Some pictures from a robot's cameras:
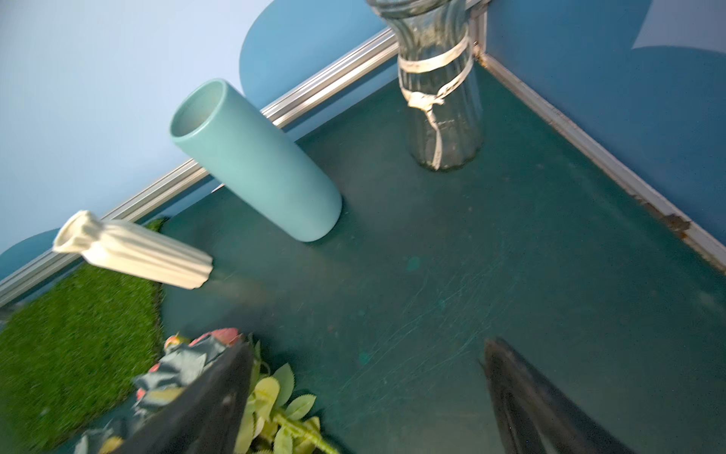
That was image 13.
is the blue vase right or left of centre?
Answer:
Left
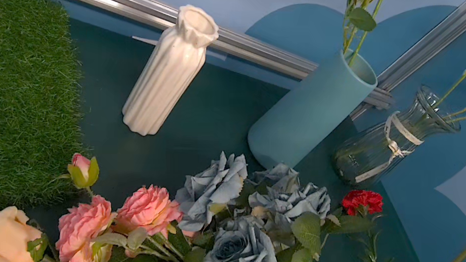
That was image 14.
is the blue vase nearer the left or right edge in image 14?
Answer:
Right
